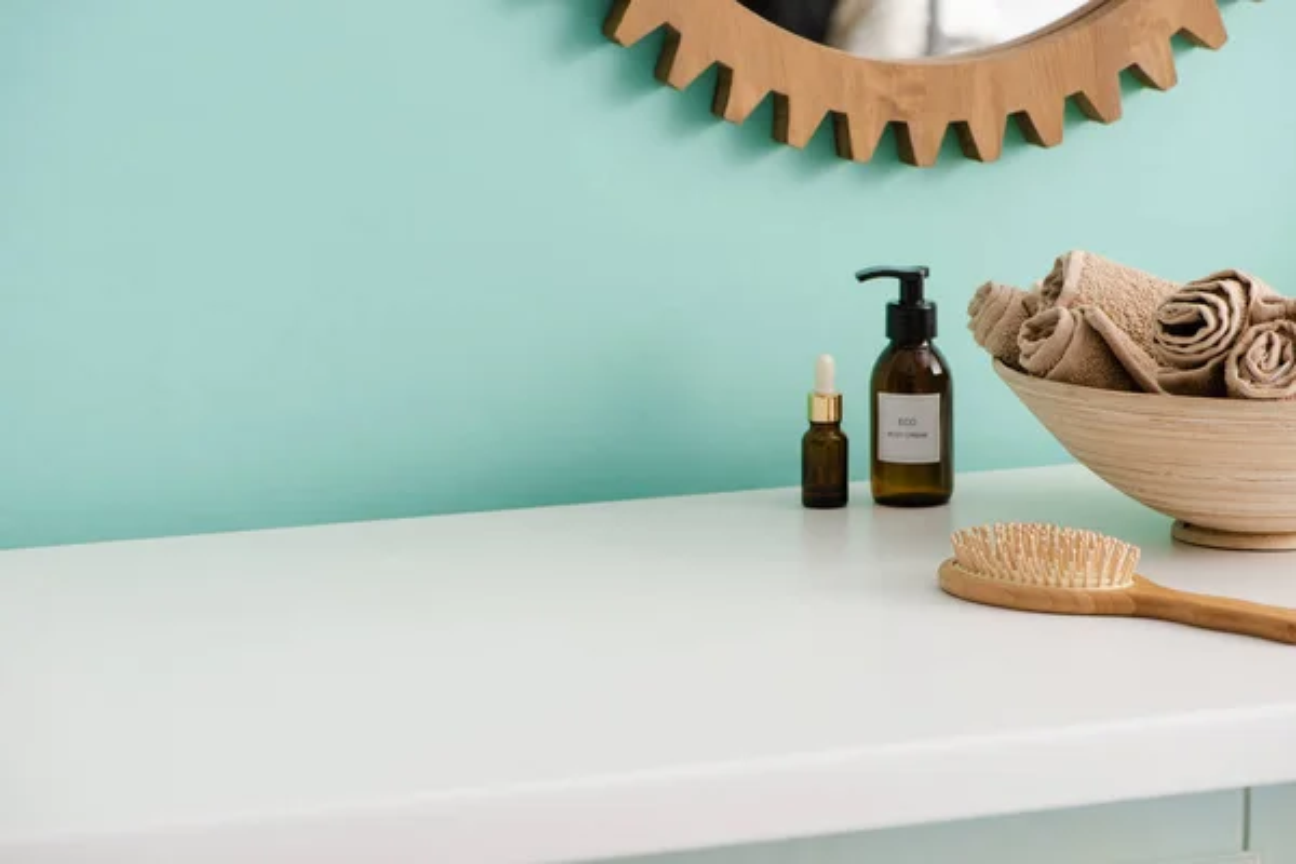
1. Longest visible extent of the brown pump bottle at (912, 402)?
approximately 0.16 m
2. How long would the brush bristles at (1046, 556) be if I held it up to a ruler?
approximately 0.11 m
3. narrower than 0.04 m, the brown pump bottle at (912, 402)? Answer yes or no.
no
